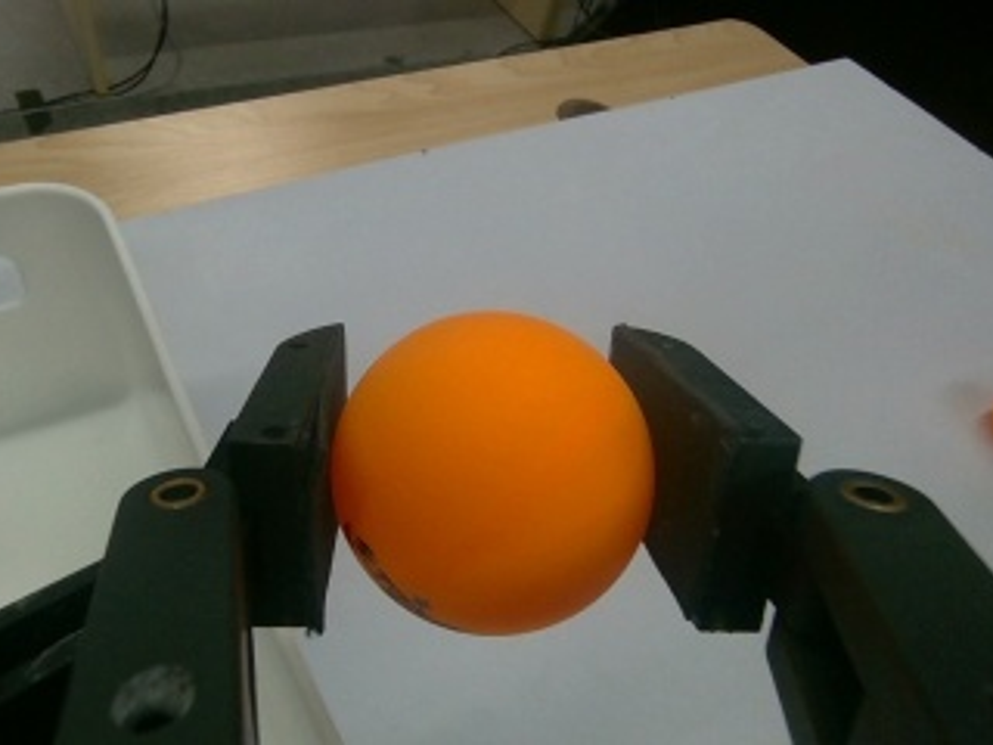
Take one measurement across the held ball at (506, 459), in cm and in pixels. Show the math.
Physical span ~ 4.2 cm
Edges: (380, 585), (604, 362)
Span in pixels = sqrt((604 - 380)**2 + (585 - 362)**2) = 316 px
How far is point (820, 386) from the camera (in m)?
0.326
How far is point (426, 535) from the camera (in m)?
0.080
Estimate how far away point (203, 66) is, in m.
1.559
